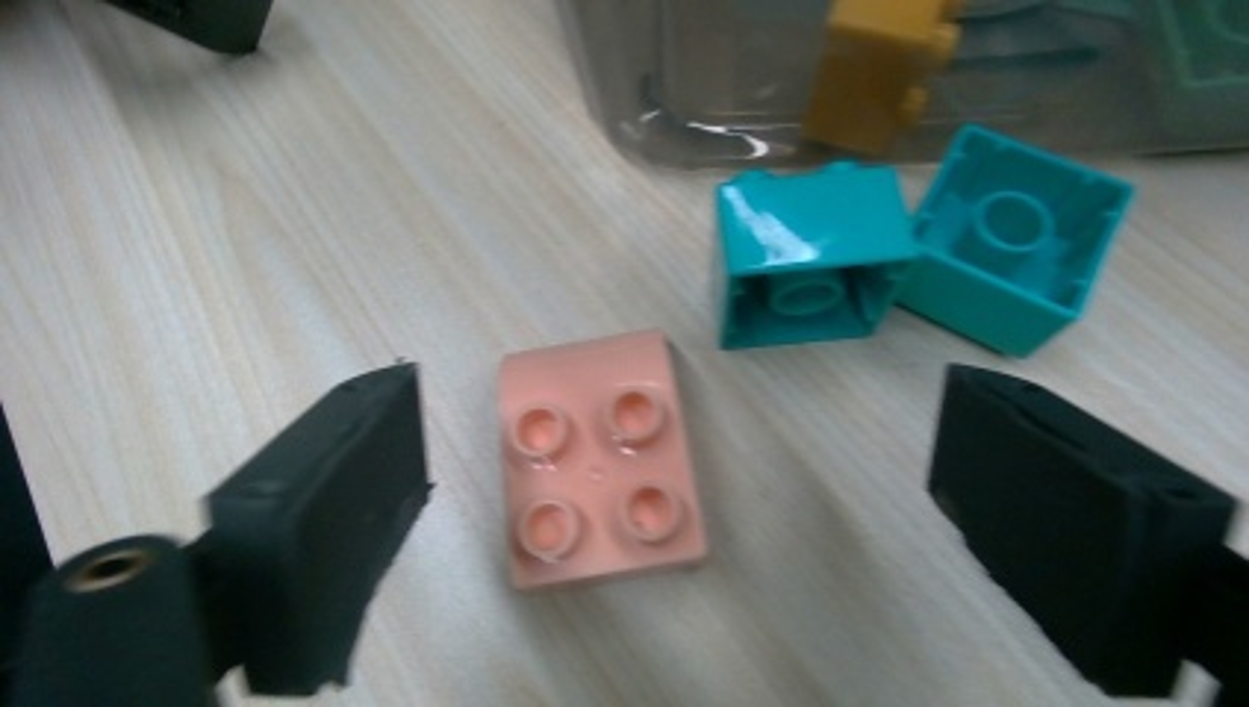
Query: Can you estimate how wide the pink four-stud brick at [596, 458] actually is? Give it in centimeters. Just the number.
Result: 3.1
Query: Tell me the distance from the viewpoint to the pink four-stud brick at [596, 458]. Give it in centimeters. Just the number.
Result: 10.9
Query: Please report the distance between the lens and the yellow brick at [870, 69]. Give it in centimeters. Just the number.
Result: 12.5
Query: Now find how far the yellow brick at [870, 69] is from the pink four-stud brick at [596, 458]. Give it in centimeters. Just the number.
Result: 9.2
